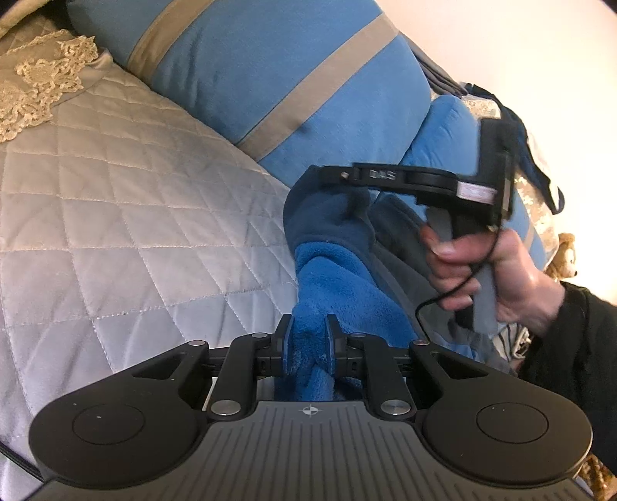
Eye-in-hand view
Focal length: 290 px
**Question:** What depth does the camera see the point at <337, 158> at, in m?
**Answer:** About 0.394 m.

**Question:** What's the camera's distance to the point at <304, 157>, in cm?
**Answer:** About 38.7 cm.

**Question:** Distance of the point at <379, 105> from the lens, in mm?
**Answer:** 381 mm.

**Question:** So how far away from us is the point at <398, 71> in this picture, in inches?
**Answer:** 14.7 in from the camera.

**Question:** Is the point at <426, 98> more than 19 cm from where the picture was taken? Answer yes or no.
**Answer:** Yes

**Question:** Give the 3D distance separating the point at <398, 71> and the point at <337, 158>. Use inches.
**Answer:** Close to 7.3 in.

